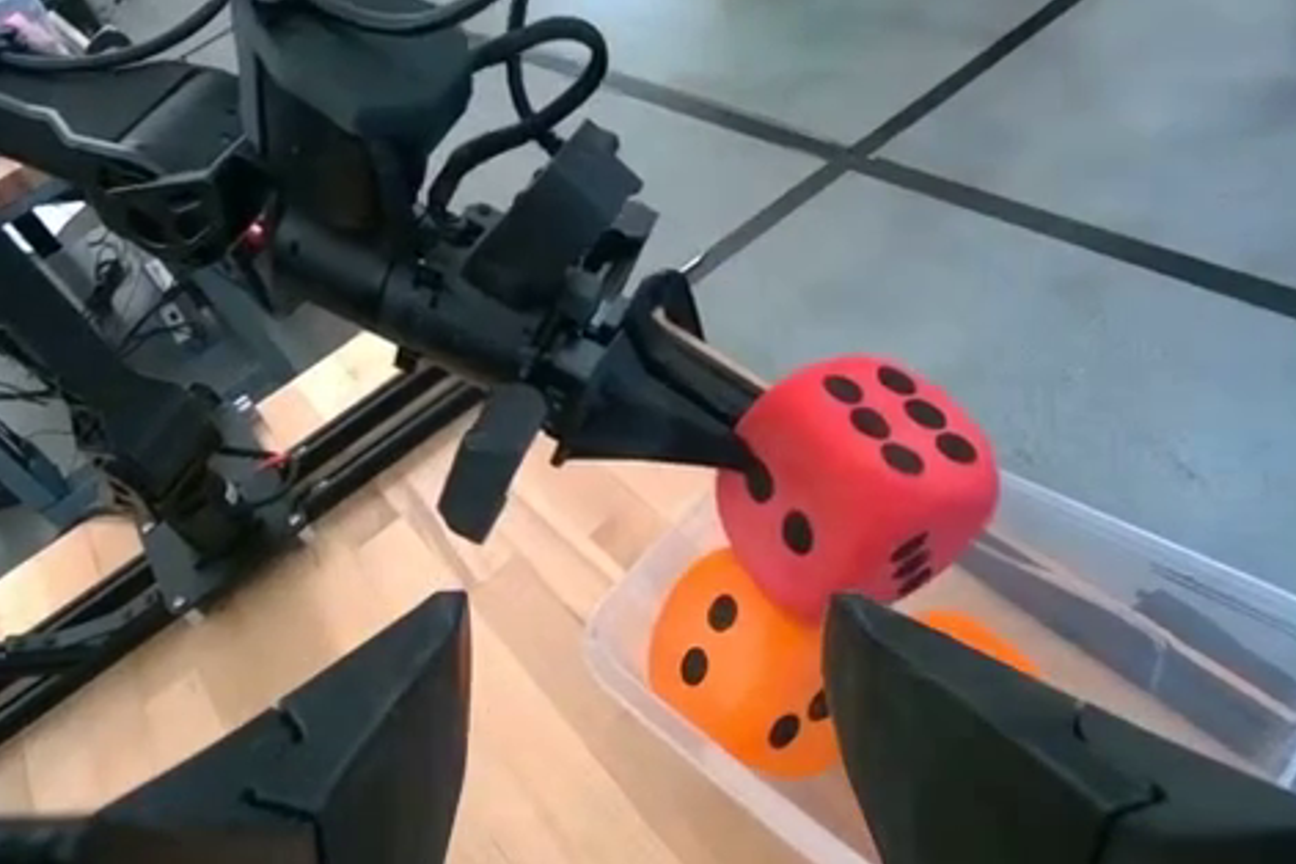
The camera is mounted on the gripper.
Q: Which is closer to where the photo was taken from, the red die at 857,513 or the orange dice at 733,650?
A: It looks like the red die is nearer.
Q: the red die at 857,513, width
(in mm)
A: 104 mm, roughly.
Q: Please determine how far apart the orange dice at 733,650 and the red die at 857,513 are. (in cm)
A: roughly 8.6 cm
